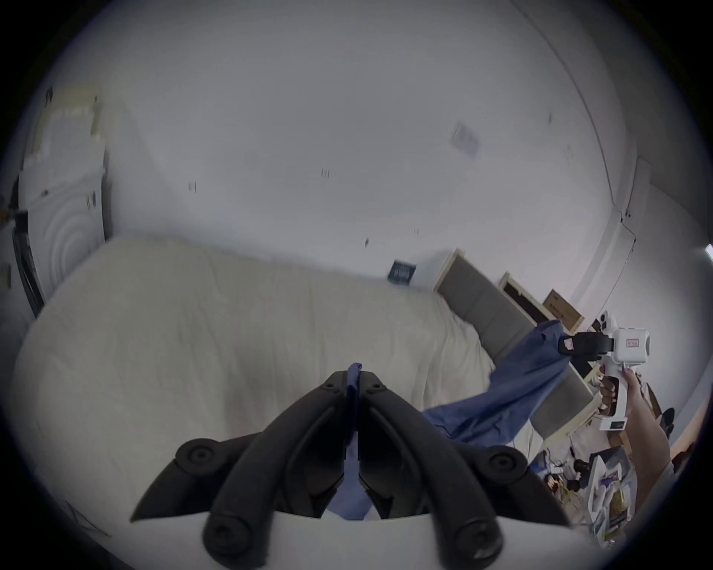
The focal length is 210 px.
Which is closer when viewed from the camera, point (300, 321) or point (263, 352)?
point (263, 352)

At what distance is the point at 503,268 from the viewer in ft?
5.304

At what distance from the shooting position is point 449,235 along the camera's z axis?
4.188 feet

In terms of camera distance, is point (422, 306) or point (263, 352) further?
point (422, 306)

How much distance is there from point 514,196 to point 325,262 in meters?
1.485

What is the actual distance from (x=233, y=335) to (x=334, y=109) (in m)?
0.998

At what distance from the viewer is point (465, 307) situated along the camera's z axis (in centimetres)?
109.5

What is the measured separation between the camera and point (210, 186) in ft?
2.537

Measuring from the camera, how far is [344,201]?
1004 mm

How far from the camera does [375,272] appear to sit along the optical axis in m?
1.289

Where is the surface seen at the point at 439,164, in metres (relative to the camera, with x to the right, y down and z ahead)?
(0.463, -0.679, 0.993)

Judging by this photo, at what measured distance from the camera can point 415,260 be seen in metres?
1.322

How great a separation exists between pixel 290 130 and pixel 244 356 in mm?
921

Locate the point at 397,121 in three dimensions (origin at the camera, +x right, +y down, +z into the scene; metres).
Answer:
(0.199, -0.808, 0.819)

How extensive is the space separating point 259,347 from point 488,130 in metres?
1.623

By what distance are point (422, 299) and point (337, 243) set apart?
585mm

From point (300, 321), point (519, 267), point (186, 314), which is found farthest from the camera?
point (519, 267)

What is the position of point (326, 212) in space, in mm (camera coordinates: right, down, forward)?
(-152, -371, 1014)

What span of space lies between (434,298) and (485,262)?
2.218 feet

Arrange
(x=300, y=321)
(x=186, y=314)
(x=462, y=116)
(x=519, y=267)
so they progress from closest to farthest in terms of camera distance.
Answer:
(x=186, y=314), (x=300, y=321), (x=462, y=116), (x=519, y=267)

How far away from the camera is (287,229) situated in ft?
3.305

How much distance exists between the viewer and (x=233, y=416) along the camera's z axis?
14.13 inches

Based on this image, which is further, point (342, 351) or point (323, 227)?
point (323, 227)
